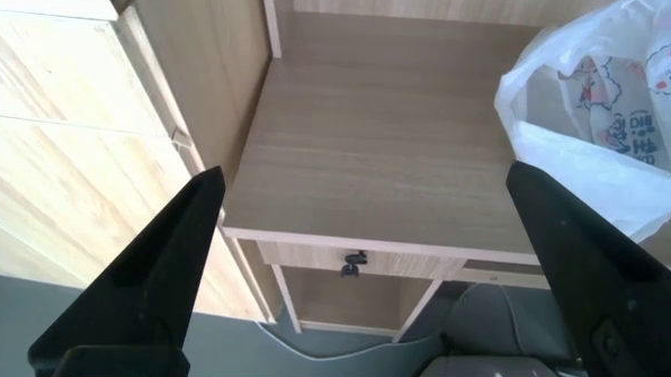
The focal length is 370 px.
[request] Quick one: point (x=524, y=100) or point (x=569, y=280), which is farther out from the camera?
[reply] Point (x=524, y=100).
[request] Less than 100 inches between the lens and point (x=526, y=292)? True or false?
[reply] True.
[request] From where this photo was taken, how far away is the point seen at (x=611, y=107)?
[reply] Approx. 21.6 inches.
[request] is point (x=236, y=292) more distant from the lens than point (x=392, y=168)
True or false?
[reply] True.
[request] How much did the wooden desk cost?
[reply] I can't tell from the photo.
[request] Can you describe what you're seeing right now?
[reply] I'm looking down at a wooden desk with a white plastic bag on its right side, a pale wooden cabinet to the left, and my two black gripper fingers reaching in from the sides.
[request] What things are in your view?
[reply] A wooden desk, a white plastic bag with printing on it, a pale wooden cabinet, a small black fitting on the desk's front edge, a cable, a grey floor and my black gripper fingers.
